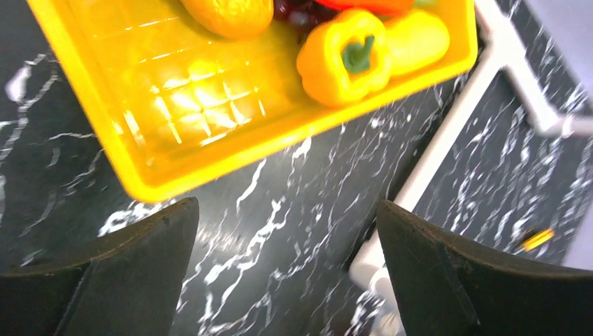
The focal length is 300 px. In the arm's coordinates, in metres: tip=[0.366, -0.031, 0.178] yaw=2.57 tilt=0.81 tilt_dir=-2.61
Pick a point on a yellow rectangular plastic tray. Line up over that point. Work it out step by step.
Yellow rectangular plastic tray: at (196, 103)
Spot straight below the gripper: (233, 173)
Offset right in the image ~ -0.017 m
Offset up in the image ~ 0.056 m
Image right, in the arm's axes = (cos(yaw), sin(yaw)) = (cos(2.57), sin(2.57)) = (-0.841, 0.541)
Image up, in the arm's axes = (-sin(yaw), cos(yaw)) = (-0.541, -0.841)
Move = offset right * image right + offset up * image up = -0.017 * (-0.841, 0.541) + 0.056 * (-0.541, -0.841) = (-0.016, -0.056) m
New position = tip + move = (0.366, -0.031) + (-0.016, -0.056) = (0.350, -0.087) m
Length of the move = sqrt((-0.016)**2 + (-0.056)**2) = 0.058 m
Lined up to begin with (within 0.02 m)? 0.058 >= 0.02, so no
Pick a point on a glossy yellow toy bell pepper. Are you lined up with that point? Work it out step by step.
Glossy yellow toy bell pepper: at (343, 59)
Spot straight below the gripper: (233, 173)
Offset right in the image ~ 0.088 m
Offset up in the image ~ 0.091 m
Image right, in the arm's axes = (cos(yaw), sin(yaw)) = (cos(2.57), sin(2.57)) = (-0.841, 0.541)
Image up, in the arm's axes = (-sin(yaw), cos(yaw)) = (-0.541, -0.841)
Move = offset right * image right + offset up * image up = 0.088 * (-0.841, 0.541) + 0.091 * (-0.541, -0.841) = (-0.123, -0.029) m
New position = tip + move = (0.366, -0.031) + (-0.123, -0.029) = (0.243, -0.060) m
Length of the move = sqrt((-0.123)**2 + (-0.029)**2) = 0.126 m
Lined up (within 0.02 m)? 0.126 >= 0.02, so no
